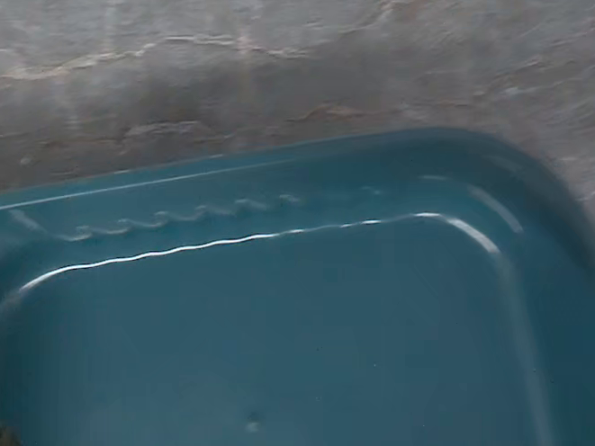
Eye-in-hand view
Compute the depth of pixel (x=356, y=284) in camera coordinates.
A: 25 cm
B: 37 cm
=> A: 25 cm
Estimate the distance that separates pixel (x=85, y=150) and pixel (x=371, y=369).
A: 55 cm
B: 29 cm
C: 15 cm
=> C: 15 cm
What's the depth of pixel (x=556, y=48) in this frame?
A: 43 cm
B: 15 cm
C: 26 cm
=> C: 26 cm
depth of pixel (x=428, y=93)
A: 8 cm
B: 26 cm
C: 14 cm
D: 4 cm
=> B: 26 cm
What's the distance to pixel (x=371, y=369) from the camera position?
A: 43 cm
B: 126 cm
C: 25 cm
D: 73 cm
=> C: 25 cm
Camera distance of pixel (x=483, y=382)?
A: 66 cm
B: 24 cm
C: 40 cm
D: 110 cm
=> B: 24 cm
